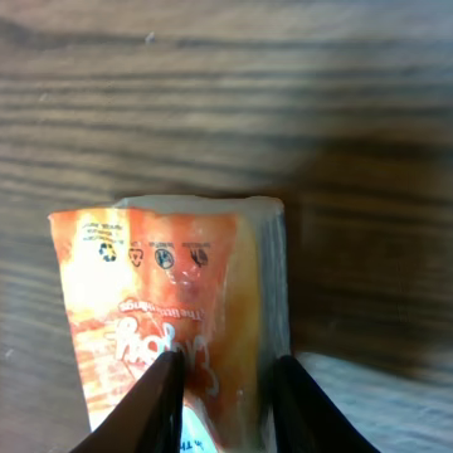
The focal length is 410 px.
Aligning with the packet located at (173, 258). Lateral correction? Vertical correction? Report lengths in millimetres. left: 12, up: 29
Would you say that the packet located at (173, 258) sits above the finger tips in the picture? yes
